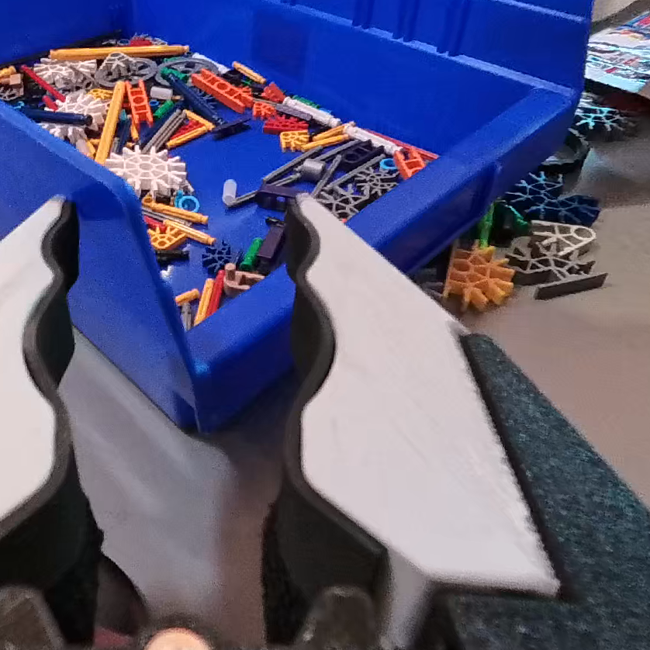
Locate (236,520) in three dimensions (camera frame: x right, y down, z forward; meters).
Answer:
(-0.026, 0.055, 0.183)

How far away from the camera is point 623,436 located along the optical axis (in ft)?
0.719

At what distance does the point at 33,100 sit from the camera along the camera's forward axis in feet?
1.055

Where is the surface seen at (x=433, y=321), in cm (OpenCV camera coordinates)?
(1.5, -0.1, 10.1)

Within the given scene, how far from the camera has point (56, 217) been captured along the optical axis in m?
0.111

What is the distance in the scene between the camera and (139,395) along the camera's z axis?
0.676ft

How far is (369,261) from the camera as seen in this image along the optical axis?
11.3cm

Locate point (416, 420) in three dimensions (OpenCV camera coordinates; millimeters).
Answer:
(11, 12, 84)

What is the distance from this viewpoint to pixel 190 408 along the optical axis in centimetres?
18.2

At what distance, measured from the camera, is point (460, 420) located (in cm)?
8.5

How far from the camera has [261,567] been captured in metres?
0.175

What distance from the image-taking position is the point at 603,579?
7.1 cm
